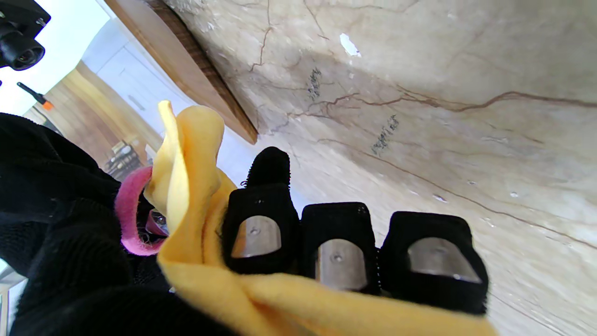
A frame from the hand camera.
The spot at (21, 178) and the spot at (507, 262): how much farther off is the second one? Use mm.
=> around 45 millimeters
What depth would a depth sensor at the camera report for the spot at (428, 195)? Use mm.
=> around 159 millimeters
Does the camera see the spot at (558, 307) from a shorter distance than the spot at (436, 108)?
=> nope
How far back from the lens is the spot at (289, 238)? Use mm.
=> around 67 millimeters
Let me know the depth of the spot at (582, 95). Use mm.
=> around 64 millimeters
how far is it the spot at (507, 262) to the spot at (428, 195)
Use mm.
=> around 58 millimeters
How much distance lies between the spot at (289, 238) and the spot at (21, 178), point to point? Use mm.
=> around 118 millimeters
